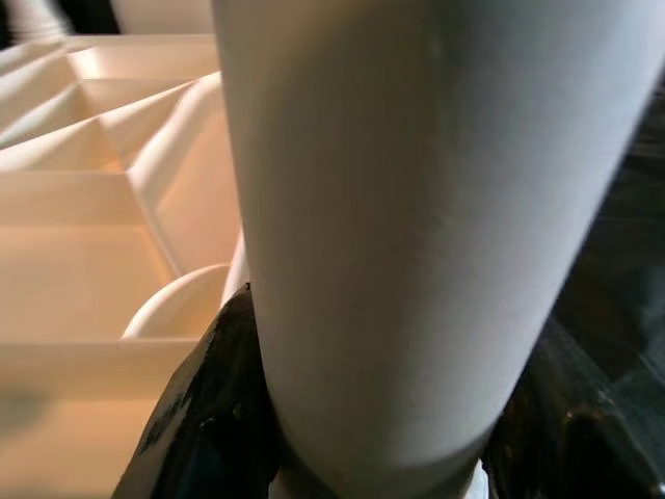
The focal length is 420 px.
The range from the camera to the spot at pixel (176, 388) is 6 centimetres.
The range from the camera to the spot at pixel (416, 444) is 6 centimetres.
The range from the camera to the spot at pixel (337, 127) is 5 centimetres.
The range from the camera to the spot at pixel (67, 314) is 18 centimetres.
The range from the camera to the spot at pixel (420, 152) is 4 centimetres.
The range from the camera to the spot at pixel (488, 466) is 6 centimetres.
